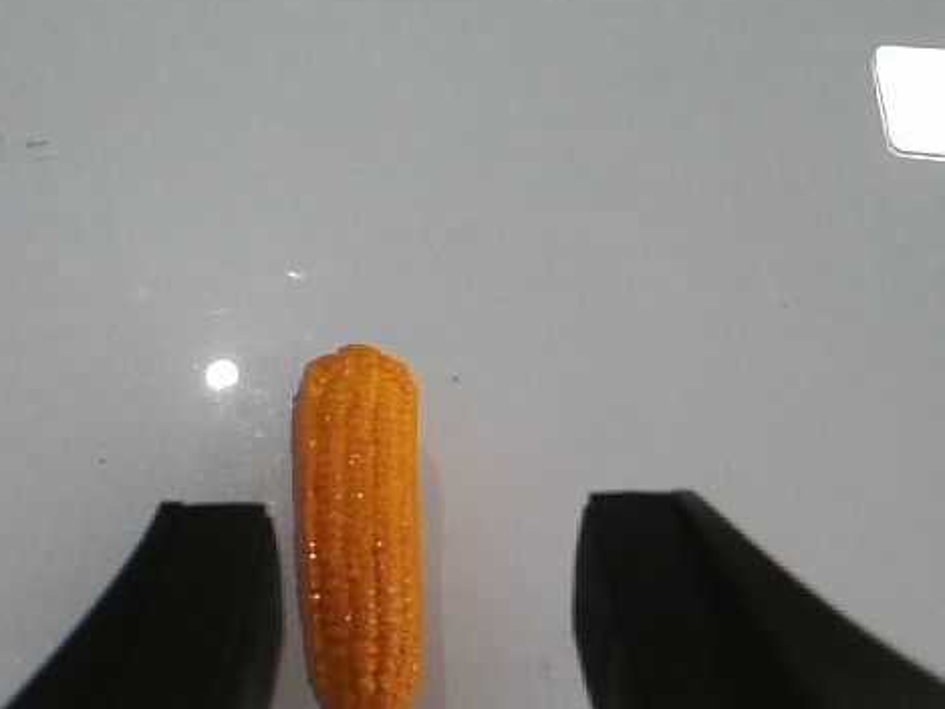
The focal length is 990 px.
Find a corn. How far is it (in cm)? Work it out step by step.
Position in the image: (357, 395)
Edge pixels: (297, 552), (418, 549)
Span in pixels = sqrt((418 - 297)^2 + (552 - 549)^2) = 121 px
True span ≈ 3.9 cm
Depth = focal length * true span / span in pixels = 990 * 3.9 / 121 = 31.9 cm
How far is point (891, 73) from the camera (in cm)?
50.4
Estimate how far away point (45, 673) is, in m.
0.081
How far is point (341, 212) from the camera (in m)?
0.452
